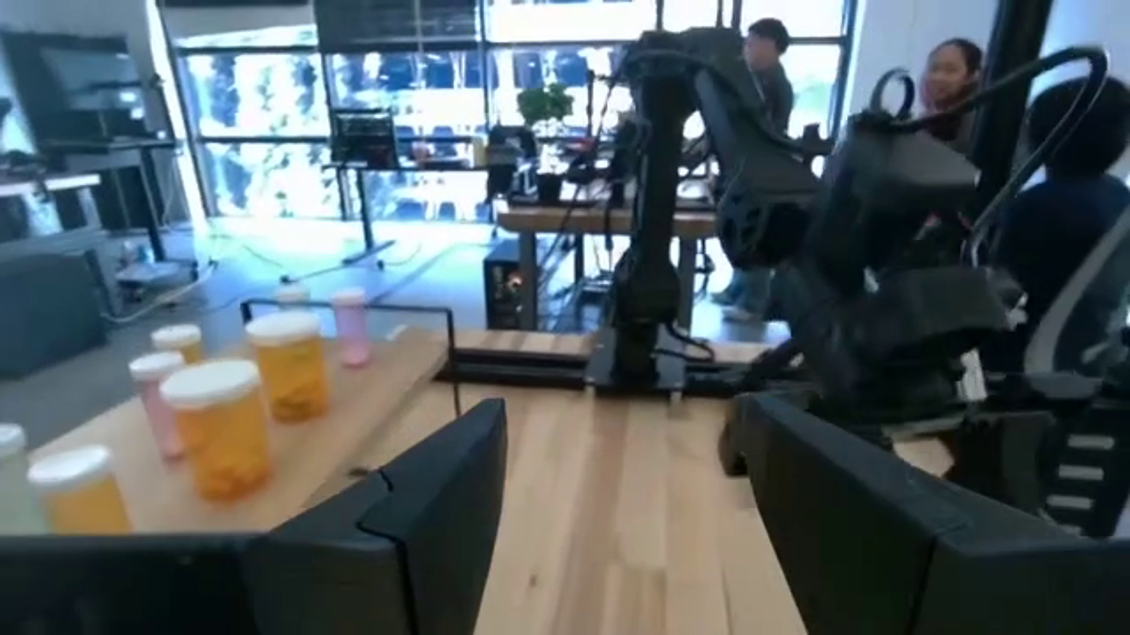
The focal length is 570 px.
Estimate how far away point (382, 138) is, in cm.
408.8
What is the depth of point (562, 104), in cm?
224.1
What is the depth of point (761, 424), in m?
0.096
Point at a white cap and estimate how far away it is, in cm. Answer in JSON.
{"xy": [214, 381], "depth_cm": 29.5}
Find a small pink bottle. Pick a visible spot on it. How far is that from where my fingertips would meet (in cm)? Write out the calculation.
Where the fingertips would meet: pixel (623, 422), depth ~ 11.0 cm
Small pink bottle: pixel (346, 300), depth ~ 45.6 cm
Ahead = object depth - fingertip depth = 45.6 - 11.0 = 34.6 cm
Right of the fingertips ~ -18.9 cm
Down from the fingertips ~ -3.7 cm
Distance = sqrt(ahead**2 + right**2 + down**2) = sqrt(34.6**2 + (-18.9)**2 + (-3.7)**2) = 39.6 cm
